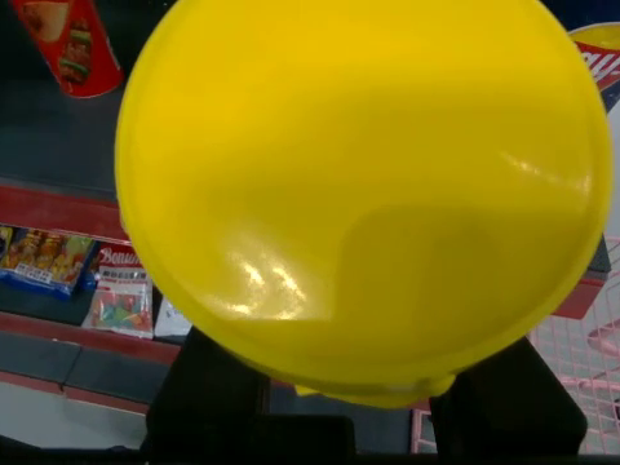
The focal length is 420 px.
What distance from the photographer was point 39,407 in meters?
1.112

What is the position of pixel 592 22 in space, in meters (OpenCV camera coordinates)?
(0.122, -0.091, 0.189)

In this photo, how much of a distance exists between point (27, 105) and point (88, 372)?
0.866m

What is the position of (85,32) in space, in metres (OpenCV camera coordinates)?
(-0.210, -0.187, 0.403)

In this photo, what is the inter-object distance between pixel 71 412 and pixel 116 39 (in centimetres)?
99.2

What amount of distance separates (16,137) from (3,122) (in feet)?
0.102

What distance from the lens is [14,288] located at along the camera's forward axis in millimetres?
781

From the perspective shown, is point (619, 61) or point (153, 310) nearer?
point (619, 61)

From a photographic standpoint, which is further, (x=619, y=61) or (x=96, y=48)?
(x=96, y=48)

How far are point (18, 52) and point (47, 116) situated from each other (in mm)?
133

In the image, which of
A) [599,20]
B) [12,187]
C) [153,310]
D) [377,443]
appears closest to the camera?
[599,20]

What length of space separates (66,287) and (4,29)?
16.59 inches

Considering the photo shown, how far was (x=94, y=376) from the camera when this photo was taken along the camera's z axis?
3.607 ft

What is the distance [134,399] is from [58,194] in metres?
0.853

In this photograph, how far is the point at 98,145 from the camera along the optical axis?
1.358 feet

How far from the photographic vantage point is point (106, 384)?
109.1 cm

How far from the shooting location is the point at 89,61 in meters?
0.423

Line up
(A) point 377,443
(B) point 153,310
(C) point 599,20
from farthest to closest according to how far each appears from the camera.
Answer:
1. (A) point 377,443
2. (B) point 153,310
3. (C) point 599,20

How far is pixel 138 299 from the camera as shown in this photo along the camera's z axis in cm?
74.6

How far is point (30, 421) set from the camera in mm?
1098

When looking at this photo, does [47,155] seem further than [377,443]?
No

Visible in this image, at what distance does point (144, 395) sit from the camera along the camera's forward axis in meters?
1.076

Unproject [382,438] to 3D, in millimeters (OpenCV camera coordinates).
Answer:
(171, 485, 1009)
